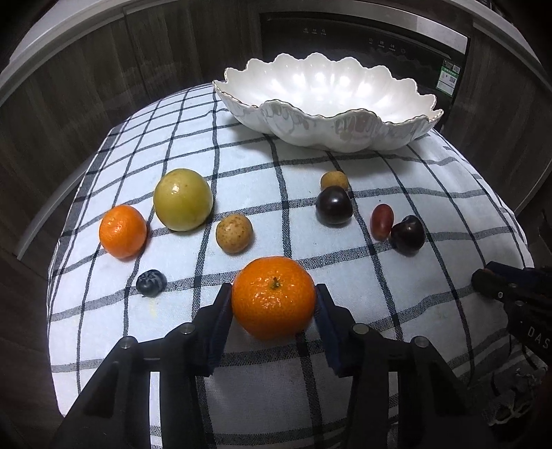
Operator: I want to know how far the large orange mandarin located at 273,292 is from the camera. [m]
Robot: Seen from the camera, the large orange mandarin located at 273,292 lies at a depth of 0.097 m.
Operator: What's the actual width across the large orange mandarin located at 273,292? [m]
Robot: The real-world width of the large orange mandarin located at 273,292 is close to 0.043 m.
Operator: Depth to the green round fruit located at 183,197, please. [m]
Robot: The green round fruit located at 183,197 is at a depth of 0.138 m.
